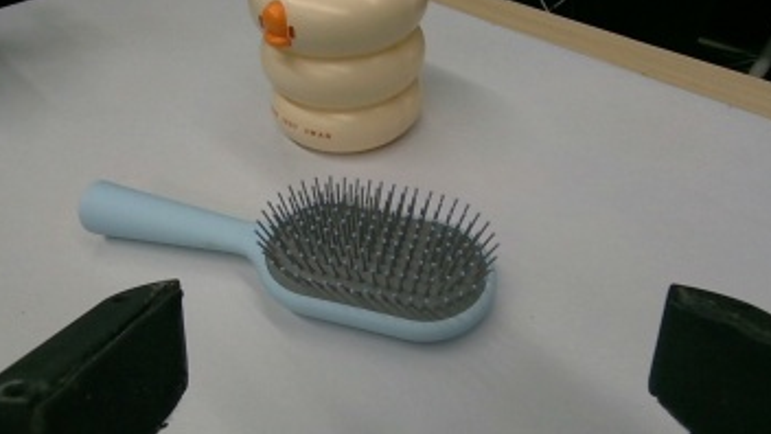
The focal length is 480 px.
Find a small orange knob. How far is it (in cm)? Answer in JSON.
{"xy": [279, 31], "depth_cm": 25.0}
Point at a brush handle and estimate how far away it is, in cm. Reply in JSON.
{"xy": [125, 213], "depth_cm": 26.0}
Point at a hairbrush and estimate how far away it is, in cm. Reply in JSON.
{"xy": [371, 253], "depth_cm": 22.4}
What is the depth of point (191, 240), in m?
0.255
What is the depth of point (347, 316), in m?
0.217
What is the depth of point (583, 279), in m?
0.239
